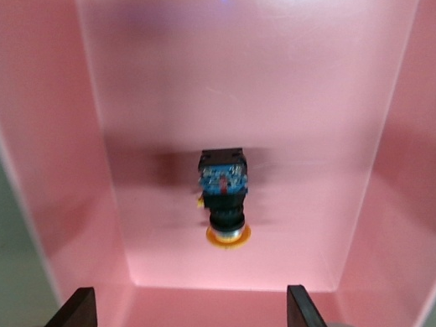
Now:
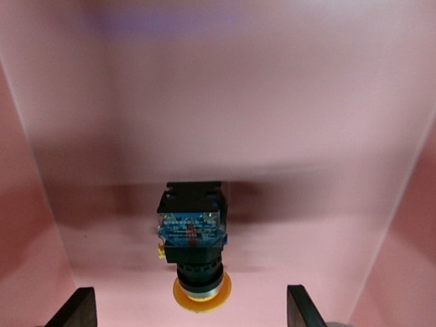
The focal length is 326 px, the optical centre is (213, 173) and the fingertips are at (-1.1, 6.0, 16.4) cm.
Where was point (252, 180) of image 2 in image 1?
[265, 147]
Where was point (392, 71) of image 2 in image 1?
[360, 61]
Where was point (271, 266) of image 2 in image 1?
[281, 218]
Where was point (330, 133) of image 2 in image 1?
[320, 108]
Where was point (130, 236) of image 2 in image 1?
[171, 197]
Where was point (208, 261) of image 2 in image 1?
[235, 205]
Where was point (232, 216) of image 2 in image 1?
[251, 175]
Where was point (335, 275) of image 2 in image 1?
[331, 223]
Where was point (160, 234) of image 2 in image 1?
[199, 185]
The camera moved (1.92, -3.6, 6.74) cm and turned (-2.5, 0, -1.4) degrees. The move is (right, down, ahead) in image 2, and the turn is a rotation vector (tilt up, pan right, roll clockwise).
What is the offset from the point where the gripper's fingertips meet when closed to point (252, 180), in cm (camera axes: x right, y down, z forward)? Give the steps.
In image 1: (265, 147)
Lens distortion: small
With the camera's turn undone = (265, 147) rotated by (2.5, 0, 1.4) degrees = (266, 134)
Shift in y = 134 - 180 = -46 px
Pixels from centre = 134 - 173 = -39 px
Depth = (focal length · move down - pixels from centre · move ahead) / shift = (326 · (-3.6) - (-39) · 6.74) / (-46) = (-1173.6 - (-262.86)) / (-46) = -910.74 / (-46) = 19.8 cm
Right of the camera = (x - centre x) · depth / focal length = (252 - 213) · 19.8 / 326 = 2.4 cm
Down from the camera = (y - centre y) · depth / focal length = (180 - 173) · 19.8 / 326 = 0.4 cm
From the fingertips = (right, down, depth) - fingertips = (2.4, 0.4, 19.8) - (-1.1, 6.0, 16.4) = (3.5, -5.6, 3.4) cm
Would the fingertips close on that exact spot? no
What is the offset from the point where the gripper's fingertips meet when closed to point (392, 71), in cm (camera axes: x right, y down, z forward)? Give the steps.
In image 1: (360, 61)
Lens distortion: small
With the camera's turn undone = (360, 61) rotated by (2.5, 0, 1.4) degrees = (365, 49)
Shift in x = 365 - 392 = -27 px
Pixels from centre = 365 - 213 = 152 px
Depth = (focal length · move right - pixels from centre · move ahead) / shift = (326 · 1.92 - 152 · 6.74) / (-27) = (625.92 - 1024.48) / (-27) = -398.56 / (-27) = 14.8 cm
Right of the camera ≈ 8.3 cm
Down from the camera ≈ -4.7 cm
From the fingertips = (right, down, depth) - fingertips = (8.3, -4.7, 14.8) - (-1.1, 6.0, 16.4) = (9.4, -10.7, -1.6) cm
Would the fingertips close on that exact spot? no
